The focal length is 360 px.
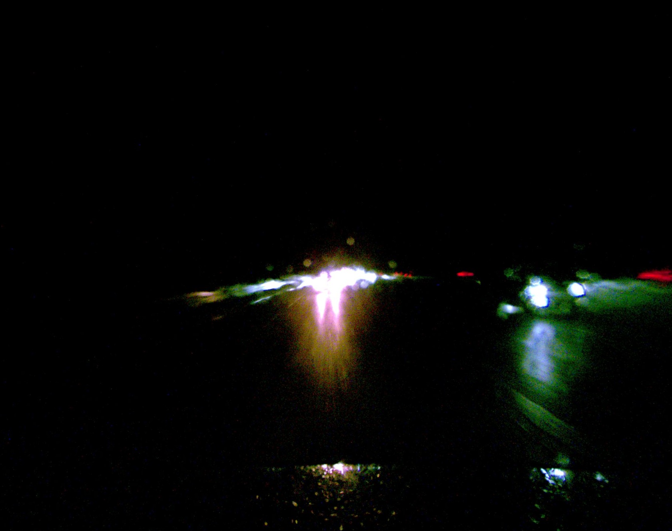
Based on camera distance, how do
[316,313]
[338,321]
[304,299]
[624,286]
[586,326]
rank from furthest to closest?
1. [304,299]
2. [624,286]
3. [316,313]
4. [338,321]
5. [586,326]

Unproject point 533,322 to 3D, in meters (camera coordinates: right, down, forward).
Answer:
(5.90, 1.71, 11.01)

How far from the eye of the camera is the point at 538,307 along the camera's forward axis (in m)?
14.3

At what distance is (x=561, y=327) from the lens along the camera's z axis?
32.6ft

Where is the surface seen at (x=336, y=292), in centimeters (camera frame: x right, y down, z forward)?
(-4, 216, 2937)

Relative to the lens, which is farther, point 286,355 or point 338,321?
point 338,321

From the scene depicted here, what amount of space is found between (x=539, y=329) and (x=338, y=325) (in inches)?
221

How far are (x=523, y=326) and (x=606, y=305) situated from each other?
6809 mm

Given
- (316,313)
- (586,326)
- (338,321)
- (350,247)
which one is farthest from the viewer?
(316,313)

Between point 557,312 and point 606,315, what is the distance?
1391mm

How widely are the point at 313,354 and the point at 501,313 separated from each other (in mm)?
8577

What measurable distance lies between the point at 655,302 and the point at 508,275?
5.97 m

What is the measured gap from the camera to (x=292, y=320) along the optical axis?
1316 cm

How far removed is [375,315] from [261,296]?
13.6 meters

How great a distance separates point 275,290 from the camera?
108 feet

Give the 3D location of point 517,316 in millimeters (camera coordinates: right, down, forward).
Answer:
(6031, 1704, 12183)

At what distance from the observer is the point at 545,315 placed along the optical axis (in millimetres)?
12310

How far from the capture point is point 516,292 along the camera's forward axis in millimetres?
13966

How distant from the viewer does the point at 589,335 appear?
28.6 feet

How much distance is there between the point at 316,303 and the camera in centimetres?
2039

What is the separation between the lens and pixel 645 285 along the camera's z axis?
17083mm

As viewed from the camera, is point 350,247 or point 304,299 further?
point 304,299
